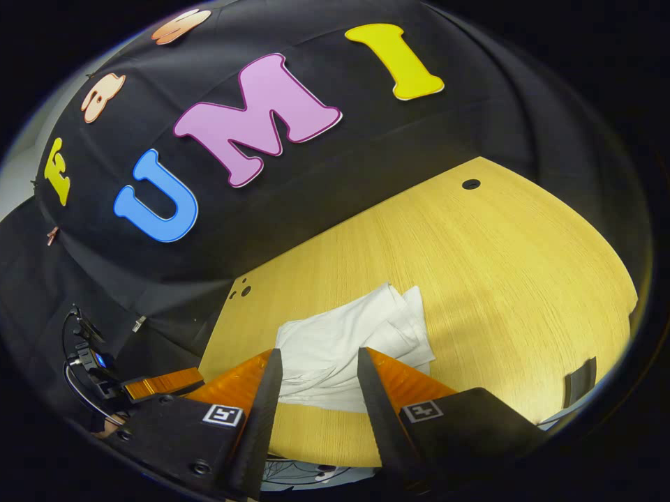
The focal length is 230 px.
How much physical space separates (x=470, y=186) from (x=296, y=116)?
1.681ft

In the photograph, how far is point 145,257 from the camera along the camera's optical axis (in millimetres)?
635

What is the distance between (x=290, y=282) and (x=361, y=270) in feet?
0.81

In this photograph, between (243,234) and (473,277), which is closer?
(473,277)

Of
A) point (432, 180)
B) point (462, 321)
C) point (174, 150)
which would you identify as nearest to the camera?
point (462, 321)

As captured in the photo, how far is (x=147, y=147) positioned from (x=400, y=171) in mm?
756

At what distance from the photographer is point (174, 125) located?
0.39 m

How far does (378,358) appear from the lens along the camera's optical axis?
13.0cm

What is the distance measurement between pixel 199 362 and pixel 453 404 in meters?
1.13

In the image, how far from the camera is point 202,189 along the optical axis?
550 mm

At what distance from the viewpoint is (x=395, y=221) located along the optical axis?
24.34 inches

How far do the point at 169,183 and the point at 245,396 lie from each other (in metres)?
0.69

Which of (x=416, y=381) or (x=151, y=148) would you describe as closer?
(x=416, y=381)

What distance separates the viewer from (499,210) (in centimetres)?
41.3

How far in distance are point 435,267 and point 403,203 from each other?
1.006 feet

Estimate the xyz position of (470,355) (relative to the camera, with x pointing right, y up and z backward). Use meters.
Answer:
(0.205, -0.171, -0.252)

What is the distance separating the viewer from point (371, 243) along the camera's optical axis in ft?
1.98

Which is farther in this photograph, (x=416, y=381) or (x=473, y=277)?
(x=473, y=277)

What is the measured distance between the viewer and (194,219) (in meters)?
0.60

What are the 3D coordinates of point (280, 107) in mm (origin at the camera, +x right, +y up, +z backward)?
(-126, 410, -441)

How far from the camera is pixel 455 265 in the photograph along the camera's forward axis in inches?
15.60

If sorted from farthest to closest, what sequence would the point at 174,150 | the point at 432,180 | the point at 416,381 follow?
1. the point at 432,180
2. the point at 174,150
3. the point at 416,381

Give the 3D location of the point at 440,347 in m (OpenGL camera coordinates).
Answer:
(0.170, -0.169, -0.293)
